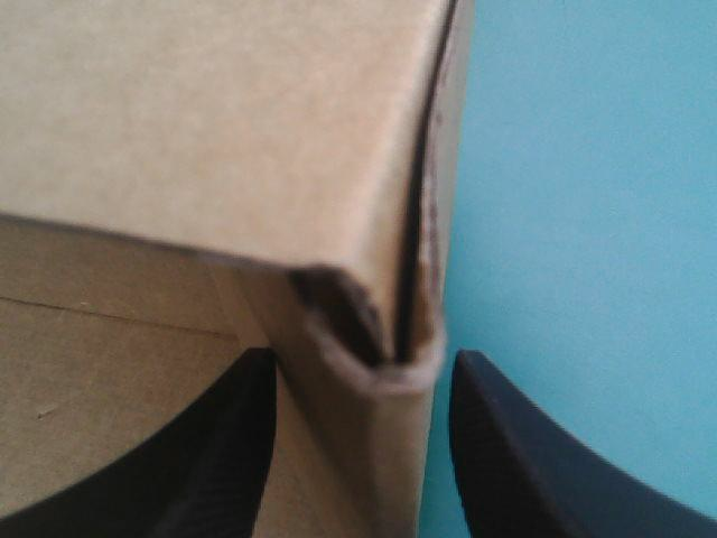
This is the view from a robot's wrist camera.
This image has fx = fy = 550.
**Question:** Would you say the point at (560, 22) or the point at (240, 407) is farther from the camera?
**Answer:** It's the point at (560, 22).

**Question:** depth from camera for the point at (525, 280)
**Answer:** Somewhere near 9.6 inches.

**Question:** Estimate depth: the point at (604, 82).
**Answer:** It's about 9.8 inches away.

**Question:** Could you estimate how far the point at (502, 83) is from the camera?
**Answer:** Roughly 10.1 inches.

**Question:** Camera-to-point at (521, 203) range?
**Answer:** About 9.8 inches.

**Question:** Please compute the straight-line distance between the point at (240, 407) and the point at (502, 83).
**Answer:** 8.3 inches

